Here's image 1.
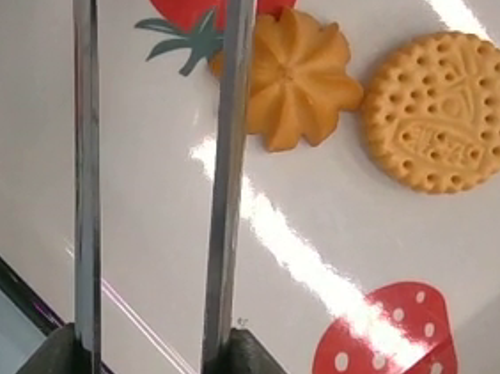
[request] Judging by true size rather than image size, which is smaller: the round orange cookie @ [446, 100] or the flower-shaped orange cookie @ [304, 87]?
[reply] the flower-shaped orange cookie
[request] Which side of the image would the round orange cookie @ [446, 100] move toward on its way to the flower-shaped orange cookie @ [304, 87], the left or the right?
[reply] left
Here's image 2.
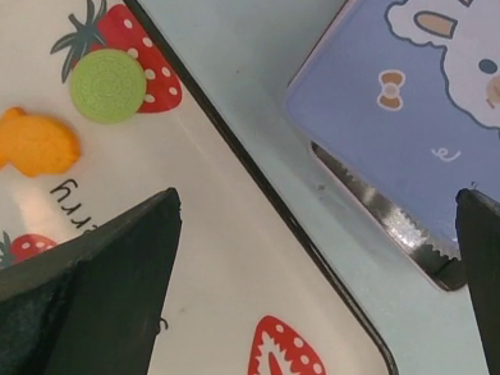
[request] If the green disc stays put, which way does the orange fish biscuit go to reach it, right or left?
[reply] right
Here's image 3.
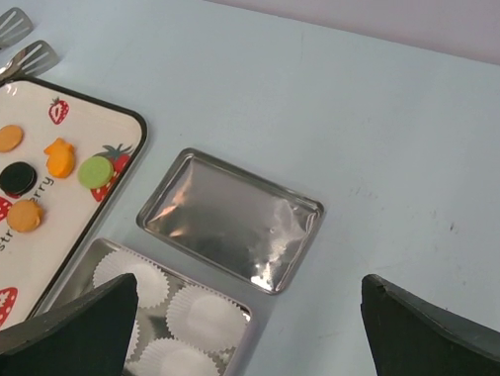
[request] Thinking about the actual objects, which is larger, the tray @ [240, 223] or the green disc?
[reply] the tray
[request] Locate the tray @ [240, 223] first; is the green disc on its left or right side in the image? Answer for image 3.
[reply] left
